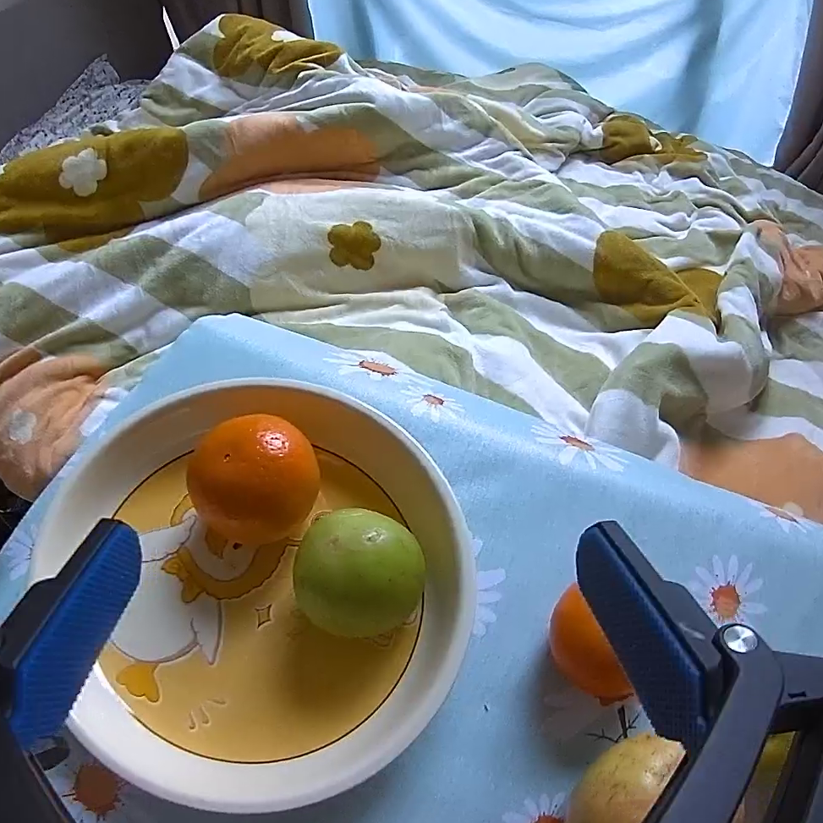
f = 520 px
the green fruit located at [359, 568] width estimate ... 2 in
straight-line distance the blanket located at [510, 239] to the green fruit located at [359, 568] ... 21 in
